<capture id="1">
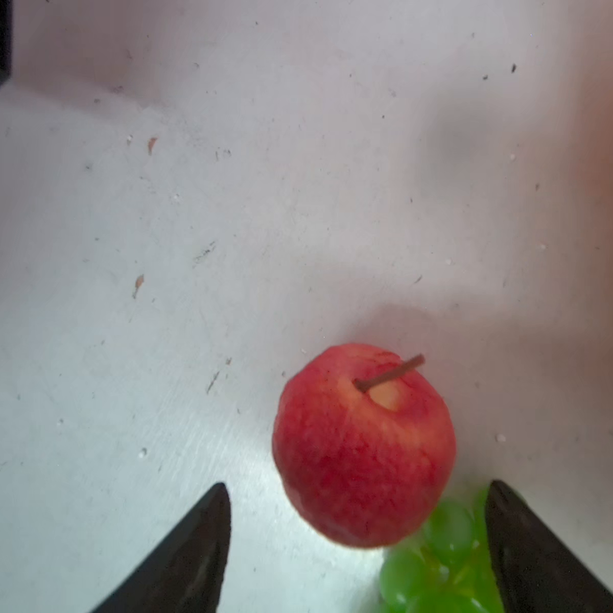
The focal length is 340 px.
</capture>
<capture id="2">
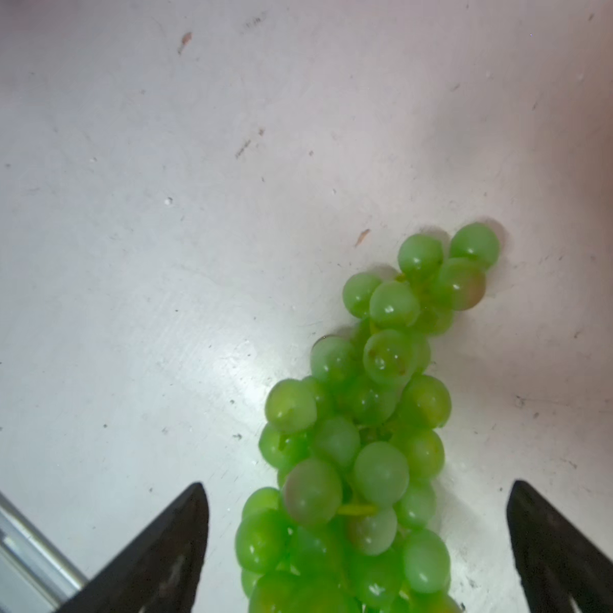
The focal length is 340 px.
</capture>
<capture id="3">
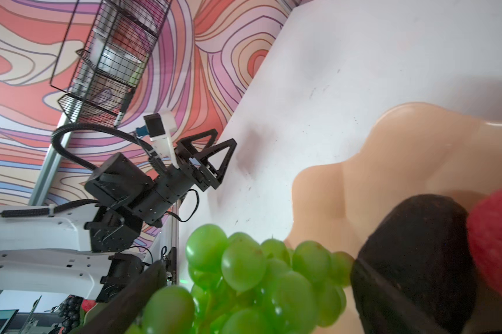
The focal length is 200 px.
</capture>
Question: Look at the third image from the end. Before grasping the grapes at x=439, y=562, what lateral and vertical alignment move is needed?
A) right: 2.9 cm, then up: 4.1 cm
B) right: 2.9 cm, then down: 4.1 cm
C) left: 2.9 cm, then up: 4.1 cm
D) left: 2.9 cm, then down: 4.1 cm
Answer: B)

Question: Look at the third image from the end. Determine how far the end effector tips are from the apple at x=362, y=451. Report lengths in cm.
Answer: 1.7 cm.

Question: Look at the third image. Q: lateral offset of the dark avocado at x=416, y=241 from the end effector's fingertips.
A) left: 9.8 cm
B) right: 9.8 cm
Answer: B)

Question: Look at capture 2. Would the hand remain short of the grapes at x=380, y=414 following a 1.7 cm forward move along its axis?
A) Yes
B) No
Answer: A)

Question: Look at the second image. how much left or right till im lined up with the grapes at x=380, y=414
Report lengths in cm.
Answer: Right: 0.9 cm.

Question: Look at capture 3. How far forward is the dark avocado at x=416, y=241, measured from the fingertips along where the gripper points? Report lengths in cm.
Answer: 2.2 cm.

